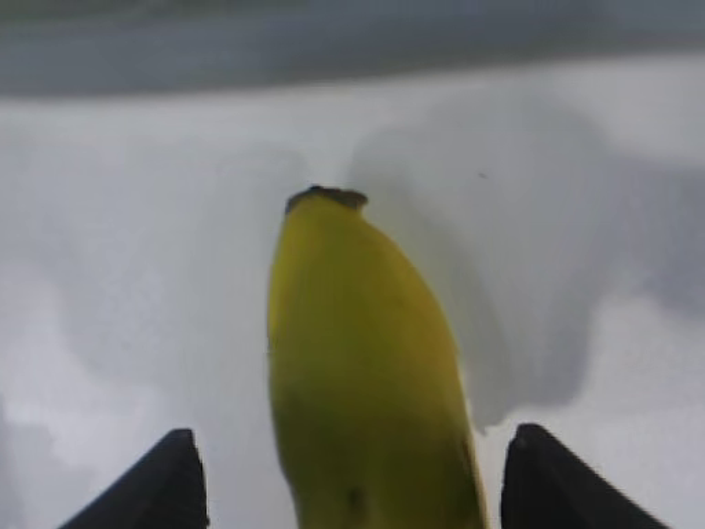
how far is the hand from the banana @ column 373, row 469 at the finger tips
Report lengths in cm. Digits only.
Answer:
1.6
